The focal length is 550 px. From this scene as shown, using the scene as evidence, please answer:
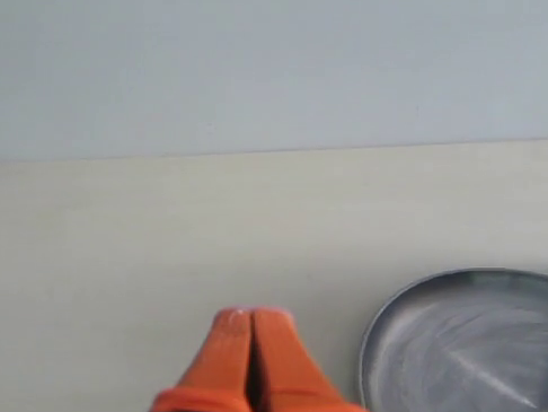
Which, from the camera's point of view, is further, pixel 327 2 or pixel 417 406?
pixel 327 2

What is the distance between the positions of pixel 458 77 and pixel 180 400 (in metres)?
0.638

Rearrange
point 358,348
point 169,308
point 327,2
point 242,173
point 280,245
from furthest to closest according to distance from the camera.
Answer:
point 242,173 → point 327,2 → point 280,245 → point 169,308 → point 358,348

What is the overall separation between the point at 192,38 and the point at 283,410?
55.9 centimetres

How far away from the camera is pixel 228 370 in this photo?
0.292 ft

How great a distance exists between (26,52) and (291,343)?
1.910ft

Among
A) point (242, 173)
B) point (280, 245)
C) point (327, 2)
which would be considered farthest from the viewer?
point (242, 173)

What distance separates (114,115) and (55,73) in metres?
0.076

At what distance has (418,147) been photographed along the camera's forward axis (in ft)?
2.285

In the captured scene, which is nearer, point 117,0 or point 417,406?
point 417,406

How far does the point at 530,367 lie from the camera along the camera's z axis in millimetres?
433

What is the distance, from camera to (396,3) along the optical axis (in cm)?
59.1

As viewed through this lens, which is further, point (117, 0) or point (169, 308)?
point (117, 0)

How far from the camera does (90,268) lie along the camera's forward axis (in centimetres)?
51.8

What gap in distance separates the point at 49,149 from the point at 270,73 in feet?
0.916

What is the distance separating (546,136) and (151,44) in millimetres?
492

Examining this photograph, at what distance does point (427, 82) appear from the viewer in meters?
0.651

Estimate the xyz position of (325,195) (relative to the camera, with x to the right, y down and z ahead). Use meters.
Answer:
(0.057, -0.011, 0.615)

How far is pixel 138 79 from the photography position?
61.4 cm

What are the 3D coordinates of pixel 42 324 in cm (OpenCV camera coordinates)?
(-19.5, 10.0, 46.3)

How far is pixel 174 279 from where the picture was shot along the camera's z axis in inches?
19.93

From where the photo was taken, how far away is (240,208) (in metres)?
0.595

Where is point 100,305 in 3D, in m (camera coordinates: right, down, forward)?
(-0.151, 0.087, 0.480)
